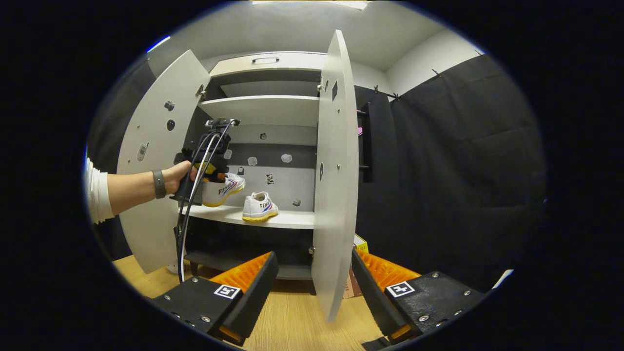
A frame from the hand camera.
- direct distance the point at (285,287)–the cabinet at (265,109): 789mm.
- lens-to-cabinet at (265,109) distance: 552mm.
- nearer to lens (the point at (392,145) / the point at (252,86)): The point at (252,86).
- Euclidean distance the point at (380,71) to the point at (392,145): 1915mm.
